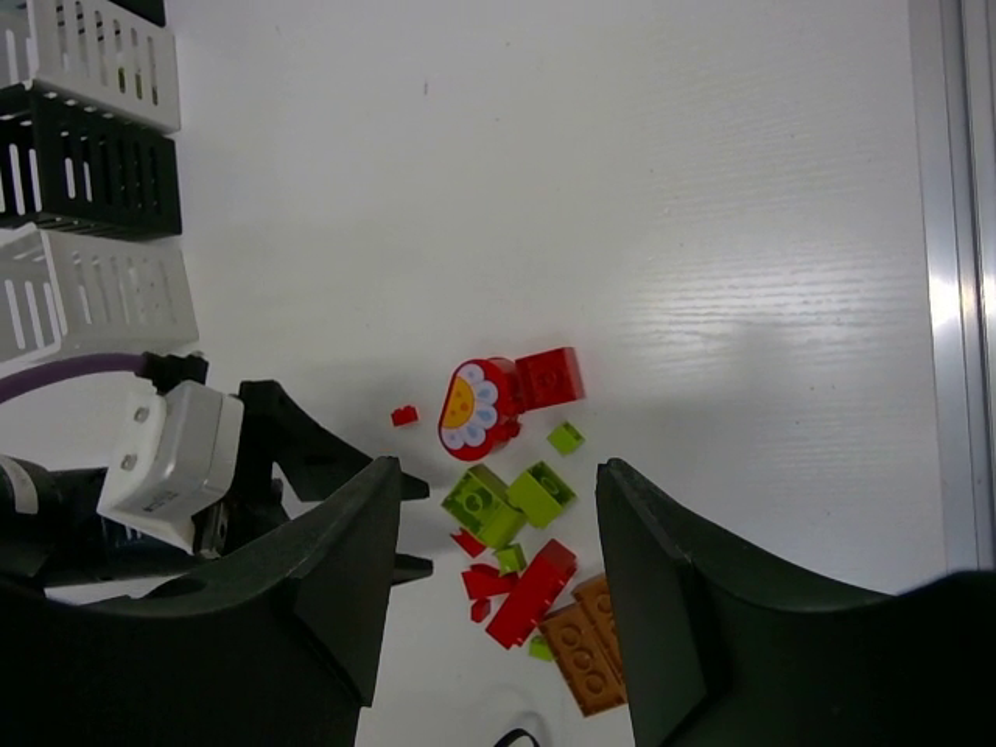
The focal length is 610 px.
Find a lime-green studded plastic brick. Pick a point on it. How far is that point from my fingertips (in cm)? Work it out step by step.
Where the fingertips would meet: at (497, 470), depth ~ 14.9 cm
Lime-green studded plastic brick: at (537, 494), depth ~ 35.6 cm
Ahead = object depth - fingertip depth = 35.6 - 14.9 = 20.7 cm
Right of the fingertips ~ 1.9 cm
Down from the fingertips ~ 4.4 cm
Total distance = sqrt(ahead**2 + right**2 + down**2) = sqrt(20.7**2 + 1.9**2 + 4.4**2) = 21.2 cm
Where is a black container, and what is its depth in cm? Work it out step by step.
Pixel: (81, 170)
Opposite edges: (91, 108), (91, 234)
Size in the image = 234 - 108 = 126 px
Real size ~ 8.5 cm
Distance from the camera = focal length * real size / size in the image = 610 * 8.5 / 126 = 41.2 cm
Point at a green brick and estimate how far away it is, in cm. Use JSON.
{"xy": [565, 439], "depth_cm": 36.4}
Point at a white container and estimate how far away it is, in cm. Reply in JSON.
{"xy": [84, 294], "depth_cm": 40.3}
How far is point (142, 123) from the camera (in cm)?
45.3
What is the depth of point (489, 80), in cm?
38.2
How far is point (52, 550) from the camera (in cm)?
26.3
